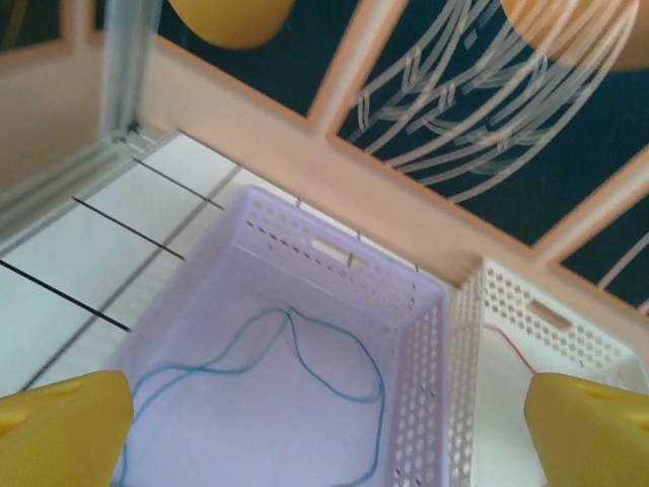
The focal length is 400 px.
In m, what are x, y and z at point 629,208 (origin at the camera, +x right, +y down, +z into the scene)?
(0.370, -0.045, 0.479)

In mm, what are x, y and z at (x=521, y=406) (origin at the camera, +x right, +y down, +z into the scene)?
(246, 199, 492)

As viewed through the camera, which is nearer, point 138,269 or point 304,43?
point 138,269

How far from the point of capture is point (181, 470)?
0.297 m

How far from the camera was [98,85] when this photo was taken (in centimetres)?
50.0

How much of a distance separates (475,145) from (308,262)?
0.245 metres

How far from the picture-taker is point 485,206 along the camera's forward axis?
1.724ft

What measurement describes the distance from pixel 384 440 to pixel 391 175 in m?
0.320

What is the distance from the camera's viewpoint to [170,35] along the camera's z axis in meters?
0.495

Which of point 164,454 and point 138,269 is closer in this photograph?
point 164,454

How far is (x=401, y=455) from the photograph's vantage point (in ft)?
1.183

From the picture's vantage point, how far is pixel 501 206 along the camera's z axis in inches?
20.46

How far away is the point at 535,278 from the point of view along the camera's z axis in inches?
22.43

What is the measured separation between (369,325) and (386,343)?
1.13 inches

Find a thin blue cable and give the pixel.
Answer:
(335, 380)

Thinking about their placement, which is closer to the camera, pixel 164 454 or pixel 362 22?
pixel 164 454

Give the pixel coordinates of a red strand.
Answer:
(507, 339)

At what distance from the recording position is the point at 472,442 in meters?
0.330

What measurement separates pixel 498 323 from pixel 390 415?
0.835 feet
